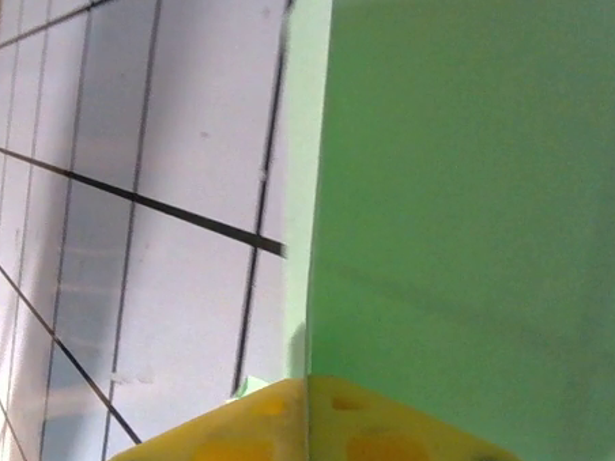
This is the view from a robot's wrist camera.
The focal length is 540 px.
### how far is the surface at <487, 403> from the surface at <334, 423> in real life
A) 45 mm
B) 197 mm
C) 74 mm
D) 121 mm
A

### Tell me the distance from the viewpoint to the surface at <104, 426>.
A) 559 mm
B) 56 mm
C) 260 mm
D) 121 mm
C

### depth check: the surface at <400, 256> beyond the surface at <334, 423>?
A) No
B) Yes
B

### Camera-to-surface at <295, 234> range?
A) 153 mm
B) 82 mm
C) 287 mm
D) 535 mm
A

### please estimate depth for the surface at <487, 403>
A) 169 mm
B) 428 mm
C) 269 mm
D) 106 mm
D

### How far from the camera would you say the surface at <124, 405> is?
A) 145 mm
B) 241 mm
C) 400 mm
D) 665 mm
B

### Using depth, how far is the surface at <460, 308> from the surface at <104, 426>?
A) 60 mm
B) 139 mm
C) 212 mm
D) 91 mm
C

